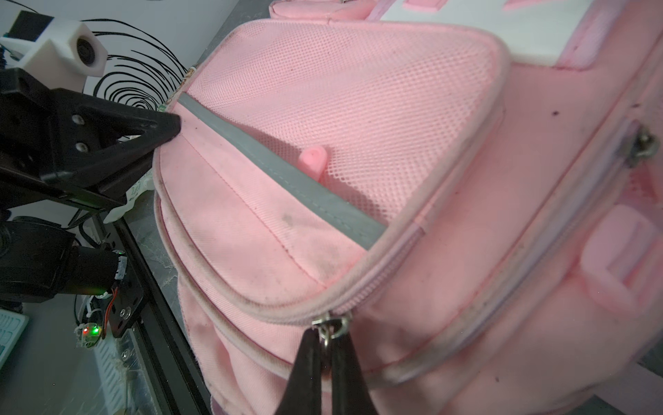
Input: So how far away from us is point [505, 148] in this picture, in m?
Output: About 0.083 m.
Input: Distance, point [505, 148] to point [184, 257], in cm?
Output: About 16.5 cm.
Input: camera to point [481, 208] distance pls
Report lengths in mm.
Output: About 80 mm.
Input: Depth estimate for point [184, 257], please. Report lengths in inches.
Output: About 5.4 in.
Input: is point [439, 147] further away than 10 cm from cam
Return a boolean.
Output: False
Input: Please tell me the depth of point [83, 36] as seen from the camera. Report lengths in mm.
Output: About 196 mm.
